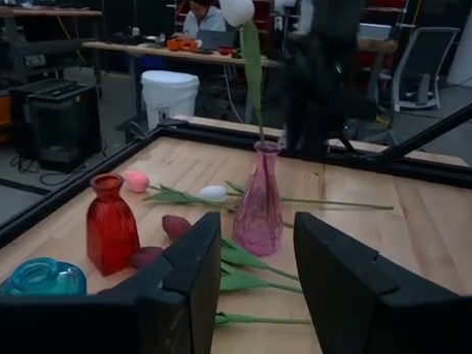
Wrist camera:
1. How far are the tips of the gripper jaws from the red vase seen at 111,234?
32.0 centimetres
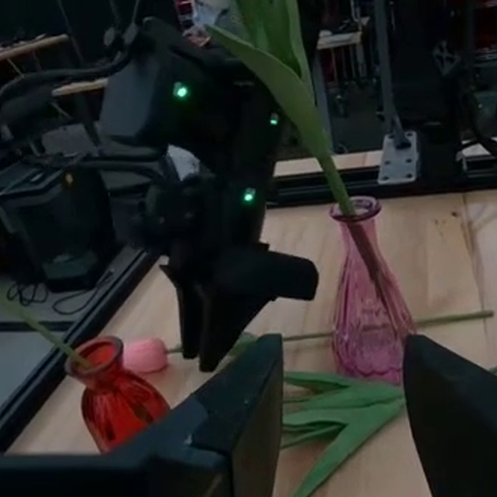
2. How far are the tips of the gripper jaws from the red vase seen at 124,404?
25.4 centimetres
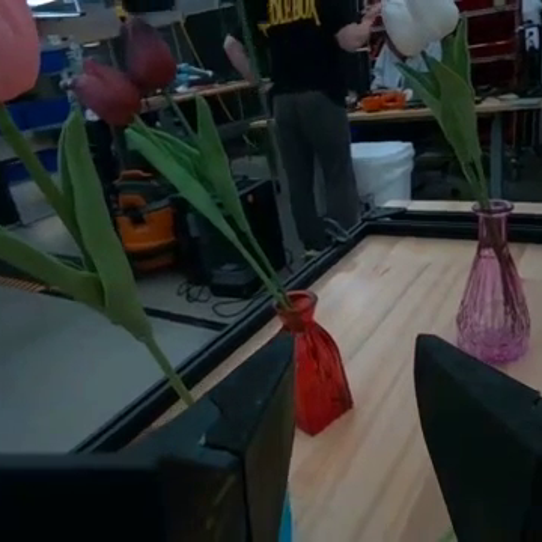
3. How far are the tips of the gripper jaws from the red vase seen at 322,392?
30.4 centimetres
